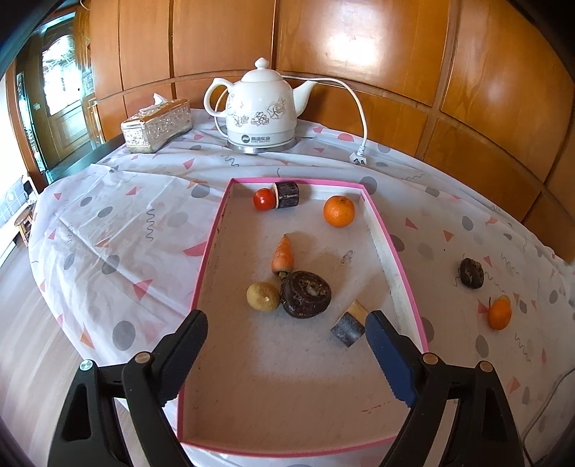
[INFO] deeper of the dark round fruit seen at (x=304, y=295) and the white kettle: white kettle
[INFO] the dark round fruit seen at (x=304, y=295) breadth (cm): 4
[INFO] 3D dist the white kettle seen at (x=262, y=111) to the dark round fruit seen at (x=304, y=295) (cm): 34
